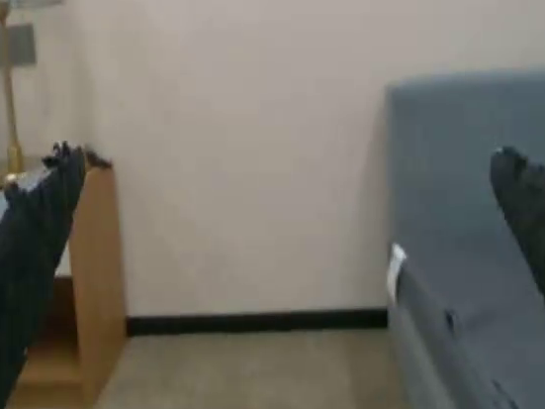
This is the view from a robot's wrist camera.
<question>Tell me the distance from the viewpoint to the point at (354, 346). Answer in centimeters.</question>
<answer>144.7 centimeters</answer>
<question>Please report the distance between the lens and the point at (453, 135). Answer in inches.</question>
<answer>49.6 inches</answer>
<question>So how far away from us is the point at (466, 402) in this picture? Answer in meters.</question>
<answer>0.710 meters</answer>
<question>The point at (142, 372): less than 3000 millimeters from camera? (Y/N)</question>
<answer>Y</answer>
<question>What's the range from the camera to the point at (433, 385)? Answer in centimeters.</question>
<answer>86.1 centimeters</answer>
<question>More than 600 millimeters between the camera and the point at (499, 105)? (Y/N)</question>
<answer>Y</answer>
